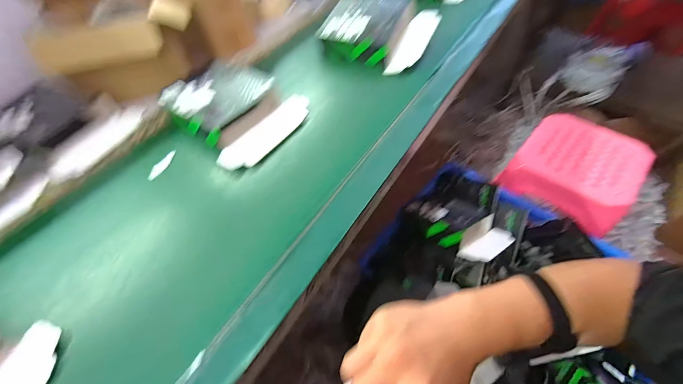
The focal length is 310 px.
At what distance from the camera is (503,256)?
0.840m

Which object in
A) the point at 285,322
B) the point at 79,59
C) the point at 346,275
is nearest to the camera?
the point at 285,322

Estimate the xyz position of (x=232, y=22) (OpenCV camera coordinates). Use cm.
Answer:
(-24.9, -38.9, 70.0)

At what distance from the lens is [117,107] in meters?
0.669

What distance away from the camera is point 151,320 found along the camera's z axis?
1.650 feet

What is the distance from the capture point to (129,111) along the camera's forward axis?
0.684m

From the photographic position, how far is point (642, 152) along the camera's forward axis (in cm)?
87.2

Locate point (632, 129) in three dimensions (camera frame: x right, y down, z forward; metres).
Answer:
(1.223, -0.264, 1.288)

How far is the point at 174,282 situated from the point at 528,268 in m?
0.898

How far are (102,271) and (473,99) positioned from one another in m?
1.691

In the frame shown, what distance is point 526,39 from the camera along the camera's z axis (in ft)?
4.203

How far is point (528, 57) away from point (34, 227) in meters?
1.676

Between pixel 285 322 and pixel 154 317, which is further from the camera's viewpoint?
pixel 154 317

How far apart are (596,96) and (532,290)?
1.399 meters

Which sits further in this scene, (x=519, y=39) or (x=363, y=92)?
(x=519, y=39)

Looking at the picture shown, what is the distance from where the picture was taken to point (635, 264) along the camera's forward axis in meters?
0.307

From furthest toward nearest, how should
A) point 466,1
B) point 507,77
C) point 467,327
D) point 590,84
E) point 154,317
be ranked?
point 507,77, point 590,84, point 466,1, point 154,317, point 467,327

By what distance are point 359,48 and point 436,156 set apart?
3.967 ft

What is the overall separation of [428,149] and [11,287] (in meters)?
1.761

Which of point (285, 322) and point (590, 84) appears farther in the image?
point (590, 84)

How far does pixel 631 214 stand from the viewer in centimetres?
133.9

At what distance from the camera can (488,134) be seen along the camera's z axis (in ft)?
5.362

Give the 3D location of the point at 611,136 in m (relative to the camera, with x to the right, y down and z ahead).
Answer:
(0.809, -0.167, 0.918)
